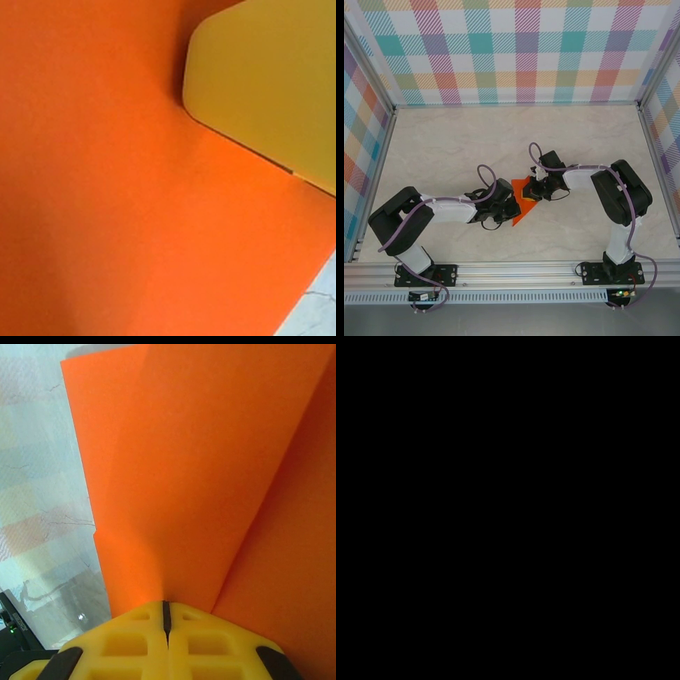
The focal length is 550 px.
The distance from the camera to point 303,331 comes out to 14 centimeters.
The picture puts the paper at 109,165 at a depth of 9 centimeters.
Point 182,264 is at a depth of 10 centimeters.
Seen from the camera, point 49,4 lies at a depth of 8 centimeters.
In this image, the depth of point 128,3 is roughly 9 centimeters.
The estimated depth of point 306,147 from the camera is 8 centimeters.
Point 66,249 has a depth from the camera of 9 centimeters.
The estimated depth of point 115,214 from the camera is 9 centimeters.
